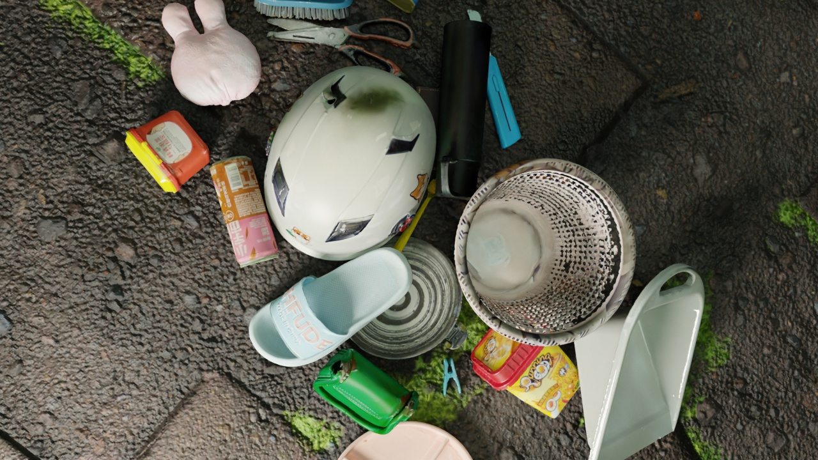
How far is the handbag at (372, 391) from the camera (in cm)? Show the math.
Edges: (326, 363), (407, 420)
Actual span parallel to the image plane ~ 13.5 cm
Apparent span = sqrt((407 - 326)**2 + (420 - 363)**2) = 99 px
Focal length ~ 590 px
Depth = focal length * actual span / apparent span = 590 * 13.5 / 99 = 80.5 cm
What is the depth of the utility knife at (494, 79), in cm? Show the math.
Edges: (474, 10), (512, 145)
Actual span parallel to the image plane ~ 21.2 cm
Apparent span = sqrt((512 - 474)**2 + (145 - 10)**2) = 140 px
Depth = focal length * actual span / apparent span = 590 * 21.2 / 140 = 89.3 cm
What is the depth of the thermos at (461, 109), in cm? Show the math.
Edges: (468, 20), (455, 198)
Actual span parallel to the image plane ~ 25.0 cm
Apparent span = sqrt((468 - 455)**2 + (198 - 20)**2) = 178 px
Depth = focal length * actual span / apparent span = 590 * 25.0 / 178 = 82.9 cm
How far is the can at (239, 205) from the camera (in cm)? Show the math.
Edges: (227, 158), (259, 262)
Actual span parallel to the image plane ~ 15.1 cm
Apparent span = sqrt((259 - 227)**2 + (262 - 158)**2) = 109 px
Depth = focal length * actual span / apparent span = 590 * 15.1 / 109 = 81.7 cm
